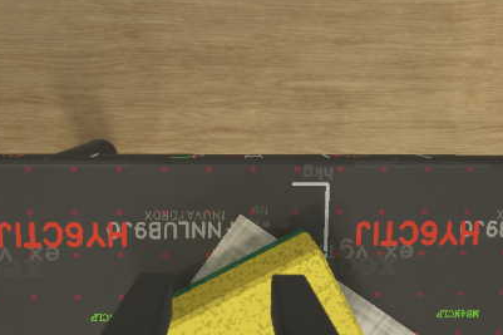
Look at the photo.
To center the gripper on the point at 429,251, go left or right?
right
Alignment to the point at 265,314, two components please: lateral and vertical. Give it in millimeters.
21 right; 50 down
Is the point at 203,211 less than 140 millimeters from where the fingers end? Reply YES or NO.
YES
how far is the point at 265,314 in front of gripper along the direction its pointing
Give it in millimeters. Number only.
71
